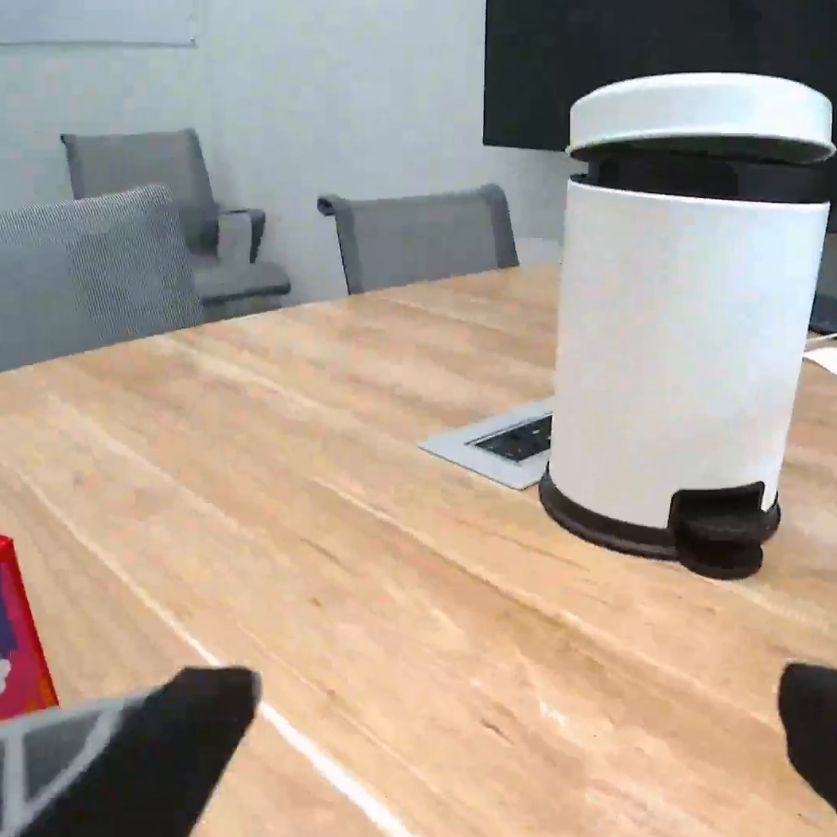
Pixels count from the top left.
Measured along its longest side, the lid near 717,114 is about 15.2 cm.
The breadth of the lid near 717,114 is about 4.2 cm.
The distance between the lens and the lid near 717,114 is 40.7 cm.
